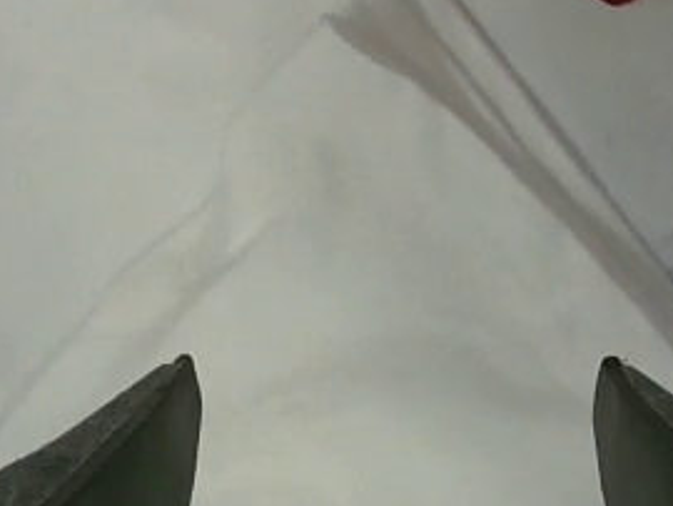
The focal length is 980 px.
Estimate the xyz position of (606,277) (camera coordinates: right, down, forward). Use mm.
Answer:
(61, 6, 217)

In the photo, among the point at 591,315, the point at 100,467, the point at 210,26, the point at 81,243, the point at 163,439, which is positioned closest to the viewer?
the point at 100,467

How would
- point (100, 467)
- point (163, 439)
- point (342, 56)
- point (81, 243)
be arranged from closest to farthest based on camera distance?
point (100, 467) → point (163, 439) → point (342, 56) → point (81, 243)

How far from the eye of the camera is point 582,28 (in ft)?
0.699

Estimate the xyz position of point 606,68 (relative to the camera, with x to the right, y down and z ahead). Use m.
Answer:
(0.060, -0.041, 0.211)

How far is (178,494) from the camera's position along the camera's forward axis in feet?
0.451

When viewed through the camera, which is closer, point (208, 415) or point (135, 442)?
point (135, 442)

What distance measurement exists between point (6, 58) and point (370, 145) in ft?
0.462

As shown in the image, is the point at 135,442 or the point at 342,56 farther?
the point at 342,56

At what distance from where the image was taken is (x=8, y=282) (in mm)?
334

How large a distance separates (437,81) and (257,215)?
66 millimetres

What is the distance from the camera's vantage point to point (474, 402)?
24.0cm

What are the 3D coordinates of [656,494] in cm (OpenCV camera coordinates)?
(3.8, 2.9, 11.3)

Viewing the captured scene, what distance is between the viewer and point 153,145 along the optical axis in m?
0.289

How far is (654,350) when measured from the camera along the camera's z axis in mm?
213

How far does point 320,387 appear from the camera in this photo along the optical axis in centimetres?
26.6

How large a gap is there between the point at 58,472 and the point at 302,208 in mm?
163

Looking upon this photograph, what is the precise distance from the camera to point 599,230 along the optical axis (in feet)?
0.711

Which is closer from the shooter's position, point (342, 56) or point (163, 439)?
point (163, 439)

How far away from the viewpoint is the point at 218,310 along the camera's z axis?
283 mm

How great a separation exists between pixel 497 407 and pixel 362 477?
47 mm

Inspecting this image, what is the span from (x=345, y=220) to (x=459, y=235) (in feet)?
0.110

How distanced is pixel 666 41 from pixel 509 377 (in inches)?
3.39
